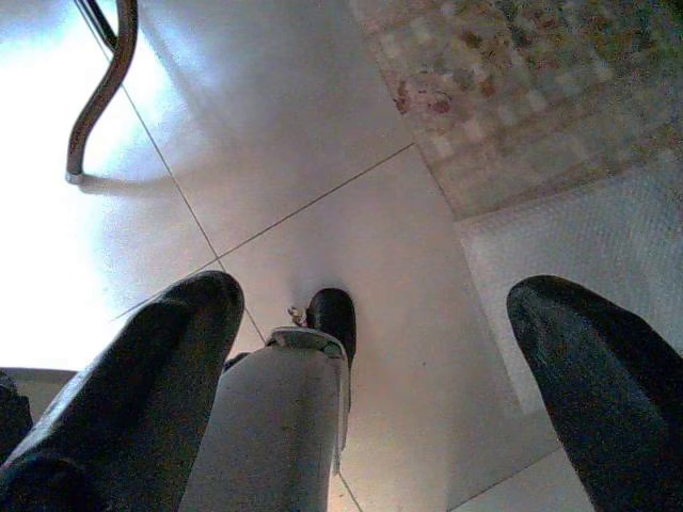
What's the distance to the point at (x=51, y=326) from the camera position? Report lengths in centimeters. About 64.3 cm from the camera.
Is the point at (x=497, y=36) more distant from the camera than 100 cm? no
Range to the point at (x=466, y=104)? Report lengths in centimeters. I'd estimate 63.7 cm.
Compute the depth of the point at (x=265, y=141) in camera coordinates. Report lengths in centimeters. 63.5 cm.
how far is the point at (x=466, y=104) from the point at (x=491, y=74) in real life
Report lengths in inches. Around 2.3 in, point to point.
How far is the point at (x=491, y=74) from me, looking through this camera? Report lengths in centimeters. 63.7 cm.
